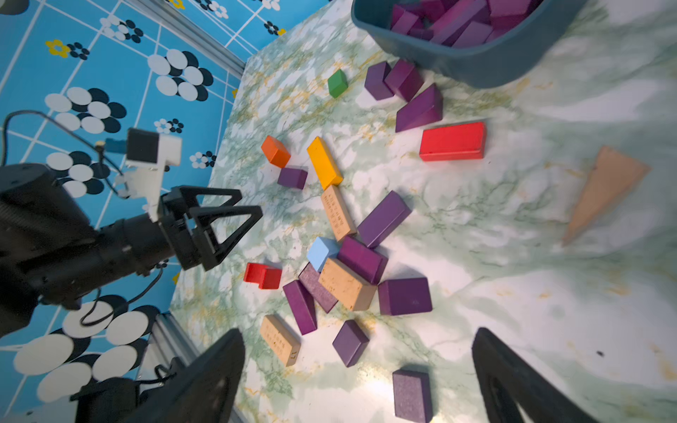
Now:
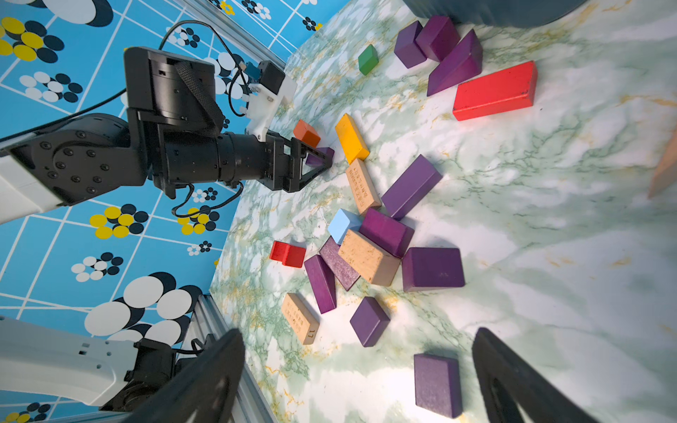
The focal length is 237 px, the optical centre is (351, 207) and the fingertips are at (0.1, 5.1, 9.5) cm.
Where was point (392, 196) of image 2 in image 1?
[368, 228]
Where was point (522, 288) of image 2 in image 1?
[476, 313]
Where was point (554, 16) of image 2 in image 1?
[498, 83]
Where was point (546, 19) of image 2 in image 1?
[491, 85]
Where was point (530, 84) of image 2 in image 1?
[481, 141]
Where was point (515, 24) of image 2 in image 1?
[468, 82]
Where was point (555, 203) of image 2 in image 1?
[500, 244]
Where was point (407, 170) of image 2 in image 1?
[380, 204]
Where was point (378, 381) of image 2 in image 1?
[360, 396]
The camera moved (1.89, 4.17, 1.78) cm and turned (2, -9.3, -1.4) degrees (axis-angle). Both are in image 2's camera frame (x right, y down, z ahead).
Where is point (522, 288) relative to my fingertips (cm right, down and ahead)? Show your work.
Match in image 1: (476, 313)
Lens distortion: small
Without the rotation = (476, 313) rotated by (-2, 9.3, 1.4) degrees = (530, 339)
Parallax in y = 339 - 288 = 51 px
Pixels from centre = 339 - 207 = 132 px
Depth = (focal length · move down - pixels from centre · move ahead) / parallax = (237 · 4.17 - 132 · 1.78) / 51 = (988.29 - 234.96) / 51 = 753.33 / 51 = 14.8 cm
Right of the camera ≈ 10.7 cm
Down from the camera ≈ 4.7 cm
Offset = (right, down, depth) - fingertips = (10.7, 4.7, 14.8) - (0.1, 5.1, 9.5) = (10.6, -0.4, 5.3) cm
Between the fingers? no
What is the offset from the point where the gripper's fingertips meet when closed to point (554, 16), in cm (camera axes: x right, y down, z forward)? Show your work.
Match in image 1: (498, 83)
Lens distortion: small
Without the rotation = (498, 83) rotated by (-2, 9.3, 1.4) degrees = (558, 83)
Parallax in y = 83 - 16 = 67 px
Pixels from centre = 83 - 207 = -124 px
Depth = (focal length · move down - pixels from centre · move ahead) / parallax = (237 · 4.17 - (-124) · 1.78) / 67 = (988.29 - (-220.72)) / 67 = 1209.01 / 67 = 18.0 cm
Right of the camera ≈ 15.4 cm
Down from the camera ≈ -13.6 cm
Offset = (right, down, depth) - fingertips = (15.4, -13.6, 18.0) - (0.1, 5.1, 9.5) = (15.3, -18.7, 8.5) cm
Between the fingers? no
